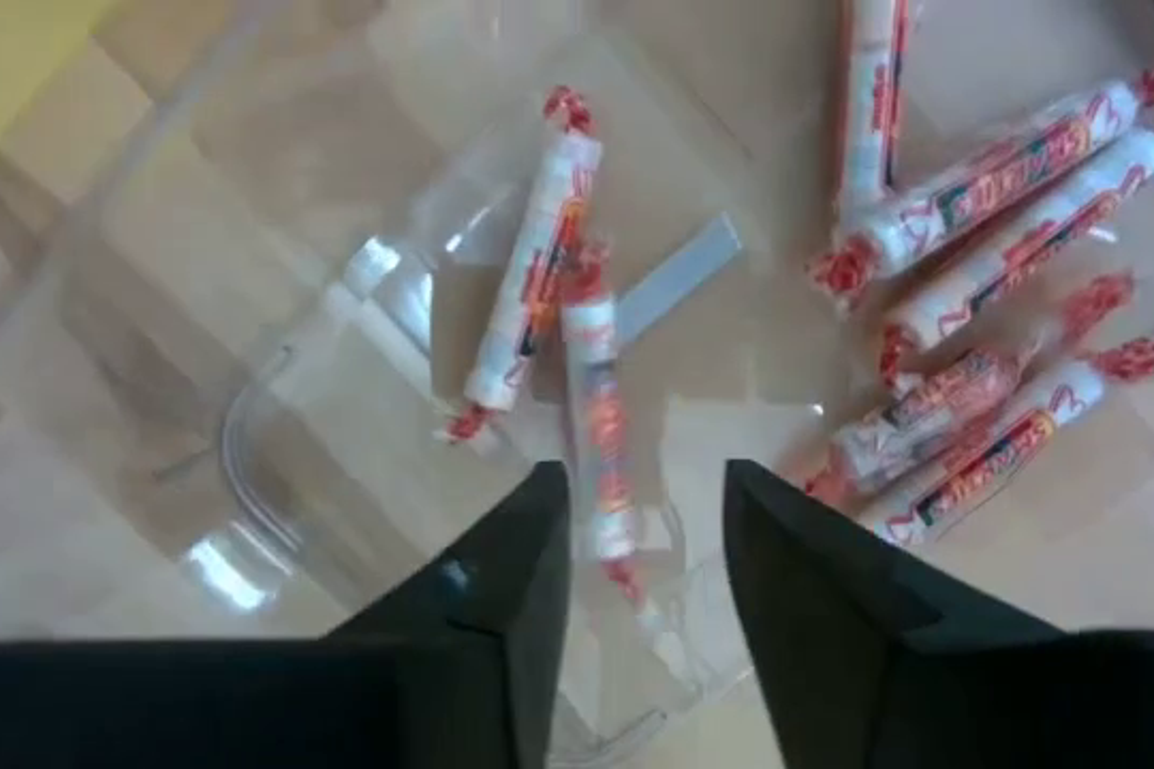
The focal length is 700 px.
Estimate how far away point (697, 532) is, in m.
0.177
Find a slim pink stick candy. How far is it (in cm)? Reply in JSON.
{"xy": [896, 231], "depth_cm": 13.7}
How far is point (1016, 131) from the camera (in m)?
0.145
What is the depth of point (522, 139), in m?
0.160
